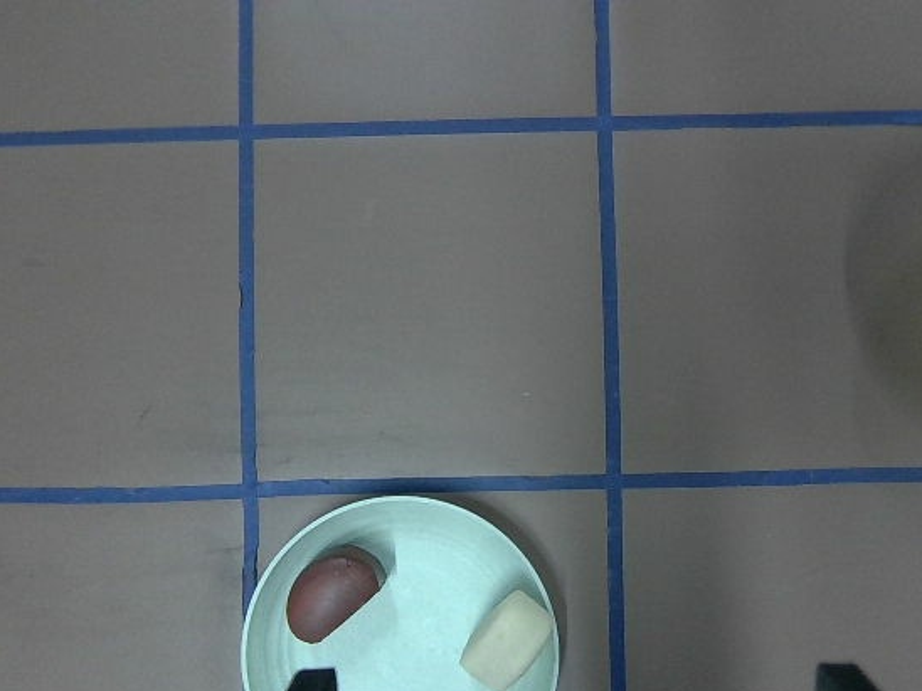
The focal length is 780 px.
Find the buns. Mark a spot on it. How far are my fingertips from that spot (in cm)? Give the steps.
Where the fingertips would meet: pixel (571, 685), depth ≈ 16.0 cm
Buns: pixel (333, 592), depth ≈ 47.5 cm
Ahead = object depth - fingertip depth = 47.5 - 16.0 = 31.5 cm
Right of the fingertips ≈ -12.1 cm
Down from the fingertips ≈ 5.8 cm
Total distance = √(ahead² + right² + down²) = √(31.5² + (-12.1)² + 5.8²) = 34.2 cm
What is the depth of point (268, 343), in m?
0.52
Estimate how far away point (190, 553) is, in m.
0.52
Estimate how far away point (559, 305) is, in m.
0.52
